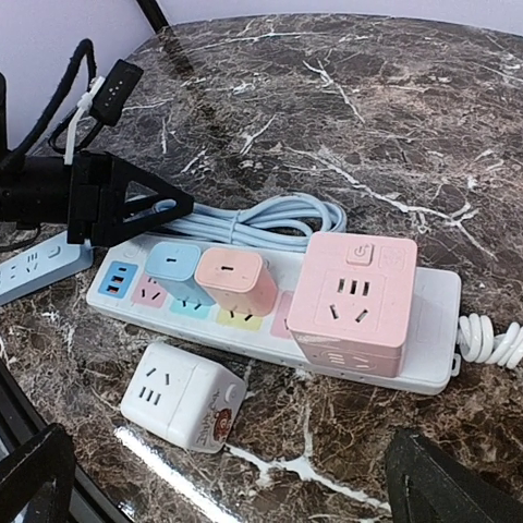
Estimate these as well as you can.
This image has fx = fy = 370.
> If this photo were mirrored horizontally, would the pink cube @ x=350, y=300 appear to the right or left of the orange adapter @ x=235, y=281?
left
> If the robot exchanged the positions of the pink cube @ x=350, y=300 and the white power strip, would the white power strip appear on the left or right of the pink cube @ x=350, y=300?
left
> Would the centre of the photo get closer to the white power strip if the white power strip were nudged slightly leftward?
yes
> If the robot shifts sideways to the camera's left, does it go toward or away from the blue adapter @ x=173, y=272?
toward
